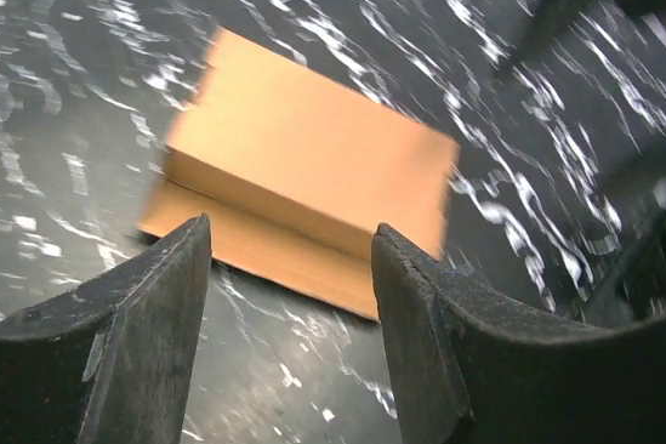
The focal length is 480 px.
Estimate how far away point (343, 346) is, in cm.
31.5
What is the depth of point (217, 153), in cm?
27.4
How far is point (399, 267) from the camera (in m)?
0.108
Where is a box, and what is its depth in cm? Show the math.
Pixel: (296, 164)
Opposite edges: (172, 126), (444, 232)
Size in pixels = √((444 - 172)² + (232 - 126)²) = 292 px
Actual size ≈ 18.3 cm
Depth = focal length × actual size / size in pixels = 480 × 18.3 / 292 = 30.1 cm
